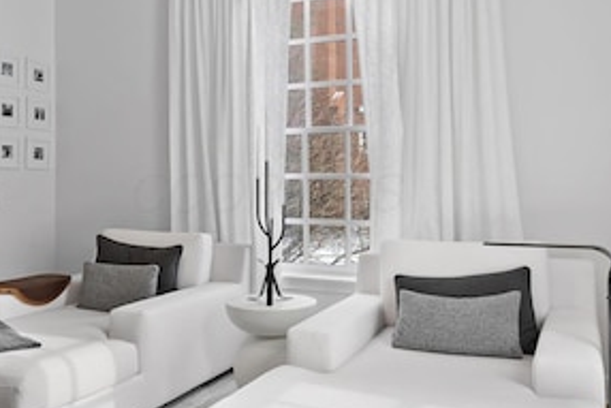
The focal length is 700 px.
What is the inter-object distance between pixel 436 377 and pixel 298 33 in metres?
2.64

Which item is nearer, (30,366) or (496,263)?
(30,366)

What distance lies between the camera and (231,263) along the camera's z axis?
4.14 m

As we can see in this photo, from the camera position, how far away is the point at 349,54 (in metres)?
4.31

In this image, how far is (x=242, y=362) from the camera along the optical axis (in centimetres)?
318

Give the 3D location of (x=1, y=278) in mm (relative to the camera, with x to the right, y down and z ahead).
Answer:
(-2097, 512, 4724)

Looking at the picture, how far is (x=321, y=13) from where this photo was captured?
14.6 ft

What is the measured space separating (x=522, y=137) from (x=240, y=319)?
5.97 feet

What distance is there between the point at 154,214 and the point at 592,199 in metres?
2.76

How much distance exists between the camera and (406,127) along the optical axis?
4035mm

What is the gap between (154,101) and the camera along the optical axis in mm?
4811

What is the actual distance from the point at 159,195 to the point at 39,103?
1162mm

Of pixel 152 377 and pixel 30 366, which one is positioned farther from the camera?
pixel 152 377

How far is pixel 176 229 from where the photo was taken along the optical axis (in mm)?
4607

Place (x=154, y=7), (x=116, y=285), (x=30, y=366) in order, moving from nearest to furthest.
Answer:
(x=30, y=366) < (x=116, y=285) < (x=154, y=7)

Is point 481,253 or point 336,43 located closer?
point 481,253

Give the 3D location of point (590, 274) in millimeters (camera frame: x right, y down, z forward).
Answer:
(1247, 308, 3174)

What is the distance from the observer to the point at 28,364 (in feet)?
8.65

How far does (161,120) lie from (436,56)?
1.94m

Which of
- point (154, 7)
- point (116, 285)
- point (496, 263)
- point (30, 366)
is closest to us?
point (30, 366)

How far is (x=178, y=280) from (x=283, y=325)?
101 centimetres

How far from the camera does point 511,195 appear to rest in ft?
12.4

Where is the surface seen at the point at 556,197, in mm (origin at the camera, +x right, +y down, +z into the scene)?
(1313, -37, 3780)
